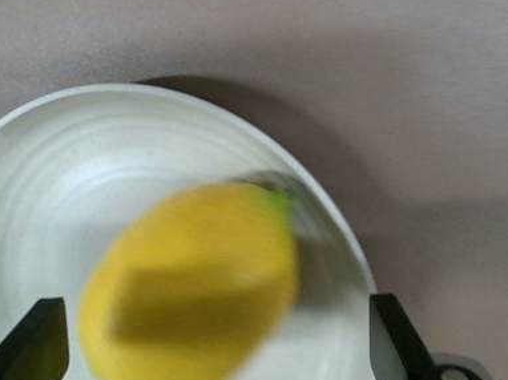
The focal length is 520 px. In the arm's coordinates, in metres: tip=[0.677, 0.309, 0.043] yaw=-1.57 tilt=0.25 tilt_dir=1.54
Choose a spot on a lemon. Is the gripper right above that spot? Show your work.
Lemon: pixel (190, 304)
Spot straight below the gripper: (219, 302)
Gap right in the image ≈ -0.005 m
Gap up in the image ≈ 0.005 m
Image right, in the arm's axes = (cos(yaw), sin(yaw)) = (cos(-1.57), sin(-1.57)) = (0.001, -1.000)
Image up, in the arm's axes = (-sin(yaw), cos(yaw)) = (1.000, 0.001)
Move = gap right * image right + gap up * image up = -0.005 * (0.001, -1.000) + 0.005 * (1.000, 0.001) = (0.005, 0.005) m
Target = tip + move = (0.677, 0.309) + (0.005, 0.005) = (0.682, 0.314) m
Length of the move = sqrt(0.005^2 + 0.005^2) = 0.007 m
Lined up (within 0.02 m)? 0.007 < 0.02, so yes
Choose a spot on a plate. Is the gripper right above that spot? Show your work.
Plate: pixel (23, 207)
Spot straight below the gripper: (219, 302)
Gap right in the image ≈ -0.095 m
Gap up in the image ≈ 0.016 m
Image right, in the arm's axes = (cos(yaw), sin(yaw)) = (cos(-1.57), sin(-1.57)) = (0.001, -1.000)
Image up, in the arm's axes = (-sin(yaw), cos(yaw)) = (1.000, 0.001)
Move = gap right * image right + gap up * image up = -0.095 * (0.001, -1.000) + 0.016 * (1.000, 0.001) = (0.016, 0.095) m
Target = tip + move = (0.677, 0.309) + (0.016, 0.095) = (0.693, 0.404) m
Length of the move = sqrt(0.016^2 + 0.095^2) = 0.096 m
Lined up (within 0.02 m)? 0.096 >= 0.02, so no
